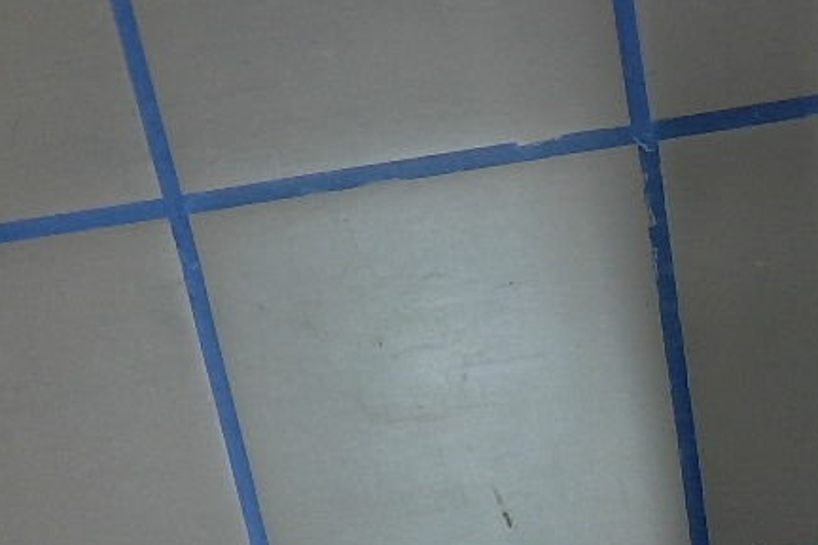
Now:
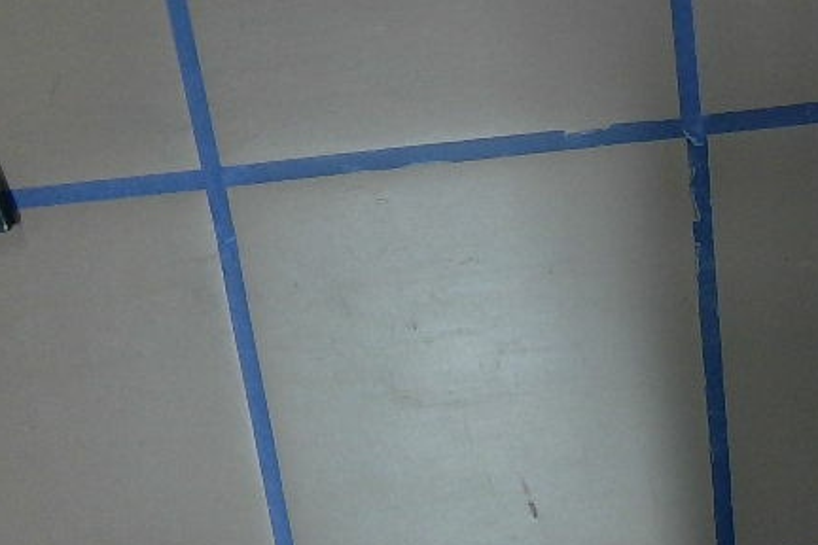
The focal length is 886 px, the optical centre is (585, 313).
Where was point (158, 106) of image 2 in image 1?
[116, 138]
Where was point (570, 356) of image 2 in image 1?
[536, 366]
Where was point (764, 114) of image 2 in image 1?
[713, 117]
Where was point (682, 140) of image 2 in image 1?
[634, 147]
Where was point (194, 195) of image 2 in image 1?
[156, 224]
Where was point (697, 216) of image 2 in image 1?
[652, 221]
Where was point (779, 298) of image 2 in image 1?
[739, 298]
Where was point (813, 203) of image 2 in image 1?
[767, 203]
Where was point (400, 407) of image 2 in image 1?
[371, 423]
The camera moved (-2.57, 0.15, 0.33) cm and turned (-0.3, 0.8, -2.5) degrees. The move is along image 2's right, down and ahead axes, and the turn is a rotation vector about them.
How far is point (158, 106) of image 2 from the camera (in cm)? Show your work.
Match in image 1: (116, 138)
Lens distortion: small
With the camera's turn undone = (116, 138) rotated by (0.3, -0.8, 2.5) degrees = (108, 111)
Shift in x = 108 - 158 = -50 px
Pixels from centre = 108 - 585 = -477 px
Depth = (focal length × move right - pixels from centre × move ahead) / shift = (886 × (-2.57) - (-477) × 0.33) / (-50) = (-2277.02 - (-157.41)) / (-50) = -2119.61 / (-50) = 42.4 cm
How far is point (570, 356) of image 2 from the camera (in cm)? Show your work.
Match in image 1: (536, 366)
Lens distortion: small
With the camera's turn undone = (536, 366) rotated by (0.3, -0.8, 2.5) degrees = (521, 359)
Shift in x = 521 - 570 = -49 px
Pixels from centre = 521 - 585 = -64 px
Depth = (focal length × move right - pixels from centre × move ahead) / shift = (886 × (-2.57) - (-64) × 0.33) / (-49) = (-2277.02 - (-21.12)) / (-49) = -2255.9 / (-49) = 46.0 cm
